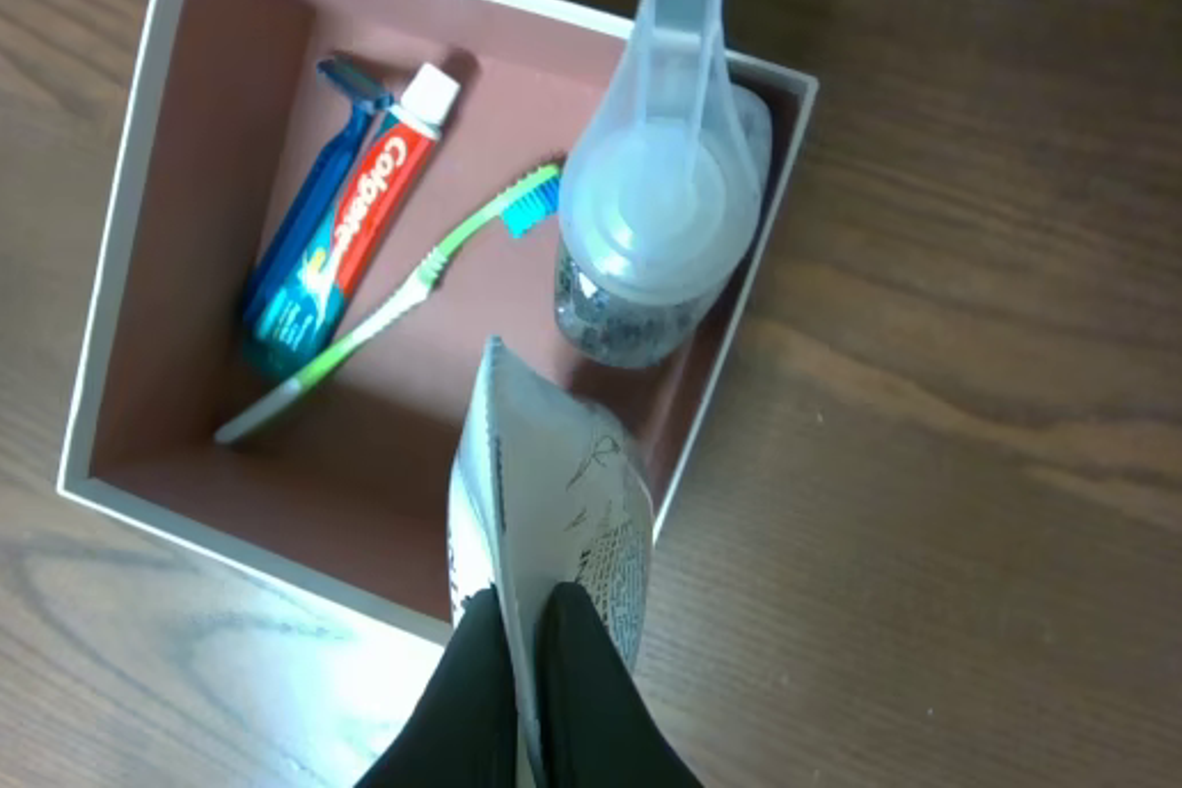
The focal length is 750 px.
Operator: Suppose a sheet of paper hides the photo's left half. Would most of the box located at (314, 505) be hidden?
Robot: yes
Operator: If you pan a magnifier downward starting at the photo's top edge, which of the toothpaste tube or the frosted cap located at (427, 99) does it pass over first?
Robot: the frosted cap
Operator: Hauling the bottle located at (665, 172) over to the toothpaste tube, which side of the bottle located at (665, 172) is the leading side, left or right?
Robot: left
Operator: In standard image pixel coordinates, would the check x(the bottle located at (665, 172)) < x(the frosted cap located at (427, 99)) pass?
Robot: no
